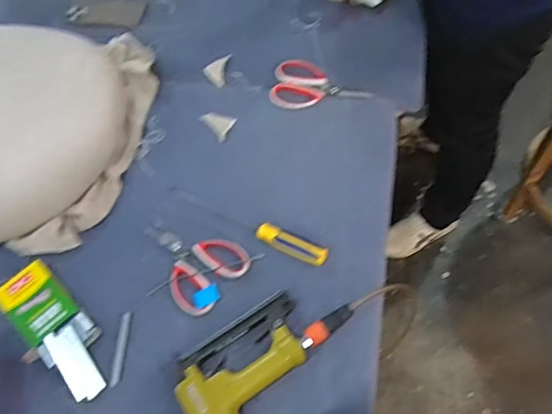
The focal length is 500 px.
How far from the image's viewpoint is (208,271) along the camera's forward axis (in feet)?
2.545

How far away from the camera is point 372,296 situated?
72.8 cm

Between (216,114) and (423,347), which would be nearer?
(216,114)

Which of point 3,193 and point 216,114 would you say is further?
point 216,114

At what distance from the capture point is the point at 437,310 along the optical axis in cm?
145.7

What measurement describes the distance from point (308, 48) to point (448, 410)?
3.332 feet

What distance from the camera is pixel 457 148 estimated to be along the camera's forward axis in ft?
3.950

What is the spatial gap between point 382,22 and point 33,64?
2.159ft

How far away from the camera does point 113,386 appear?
0.710m

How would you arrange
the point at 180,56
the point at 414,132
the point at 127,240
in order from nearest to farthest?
1. the point at 127,240
2. the point at 180,56
3. the point at 414,132

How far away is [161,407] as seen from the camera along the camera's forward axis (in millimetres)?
684

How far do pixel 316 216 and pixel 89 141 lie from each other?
1.341 feet

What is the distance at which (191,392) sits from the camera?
66.4cm

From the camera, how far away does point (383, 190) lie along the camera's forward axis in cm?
80.9

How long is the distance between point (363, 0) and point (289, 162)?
38.4 cm

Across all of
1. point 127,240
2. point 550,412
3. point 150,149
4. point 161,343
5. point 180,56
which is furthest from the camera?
point 550,412

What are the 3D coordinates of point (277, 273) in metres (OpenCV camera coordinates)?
(0.003, 0.101, 0.760)

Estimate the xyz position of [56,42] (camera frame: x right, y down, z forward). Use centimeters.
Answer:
(-39.7, -30.0, 93.9)

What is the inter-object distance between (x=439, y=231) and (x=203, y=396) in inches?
42.84

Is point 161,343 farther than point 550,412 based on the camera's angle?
No

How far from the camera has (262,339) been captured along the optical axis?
2.320 ft

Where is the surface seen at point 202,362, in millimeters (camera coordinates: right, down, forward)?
(-101, 213, 697)

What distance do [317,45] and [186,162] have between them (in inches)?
14.35
